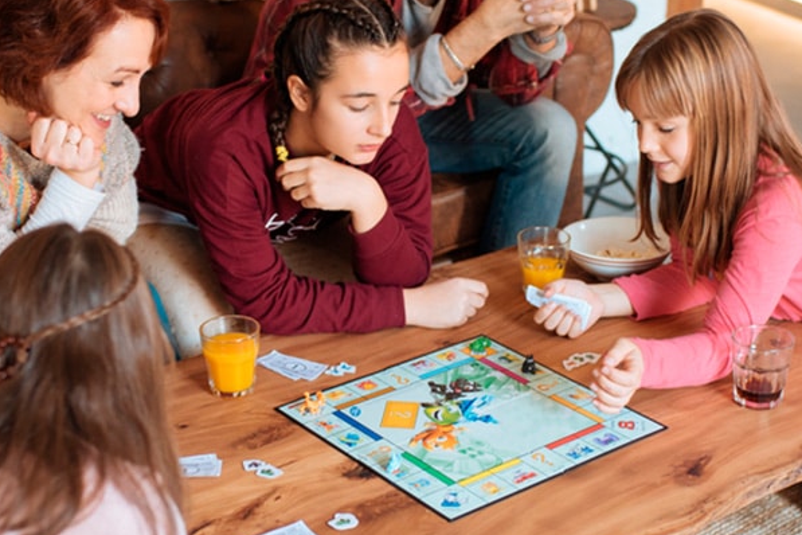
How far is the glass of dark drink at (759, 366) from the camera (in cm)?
190.7
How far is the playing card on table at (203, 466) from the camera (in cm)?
177.7
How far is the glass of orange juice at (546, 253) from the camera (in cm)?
234.2
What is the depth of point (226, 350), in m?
1.96
